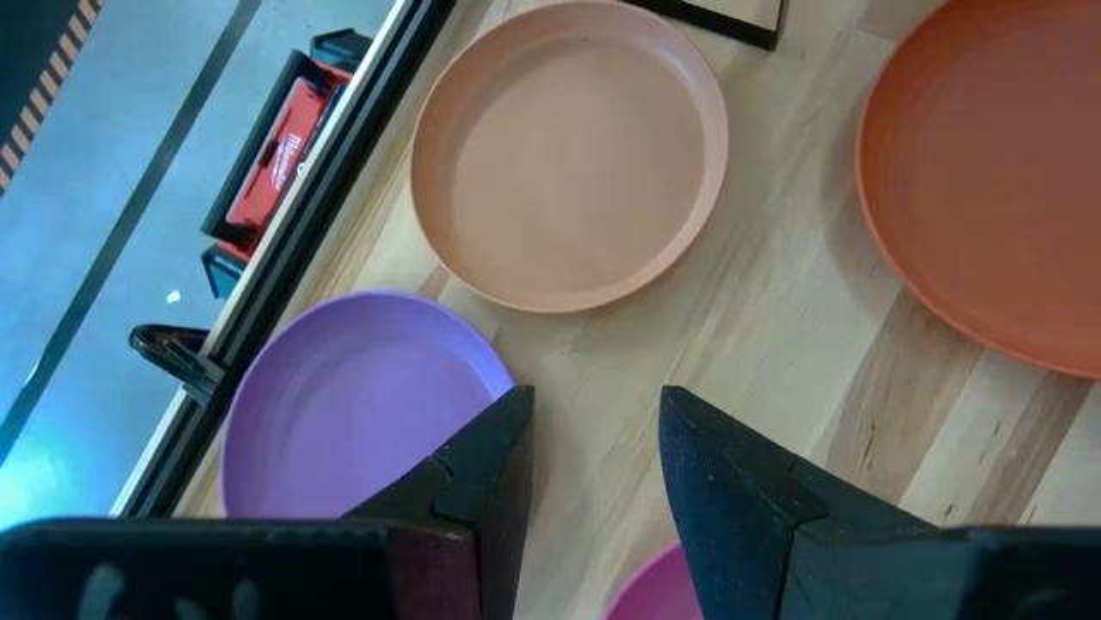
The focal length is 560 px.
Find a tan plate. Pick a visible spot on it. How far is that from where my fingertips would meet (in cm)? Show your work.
Where the fingertips would meet: pixel (605, 412), depth ≈ 11.0 cm
Tan plate: pixel (572, 138), depth ≈ 33.8 cm
Ahead = object depth - fingertip depth = 33.8 - 11.0 = 22.8 cm
Right of the fingertips ≈ 0.1 cm
Down from the fingertips ≈ -12.6 cm
Straight-line distance = √(ahead² + right² + down²) = √(22.8² + 0.1² + (-12.6)²) = 26.1 cm
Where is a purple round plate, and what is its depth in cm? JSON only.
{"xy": [375, 376], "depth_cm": 34.0}
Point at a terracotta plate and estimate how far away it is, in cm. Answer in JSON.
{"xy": [981, 130], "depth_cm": 27.4}
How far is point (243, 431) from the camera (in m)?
0.34
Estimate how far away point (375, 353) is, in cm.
34.0
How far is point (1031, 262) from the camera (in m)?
0.26
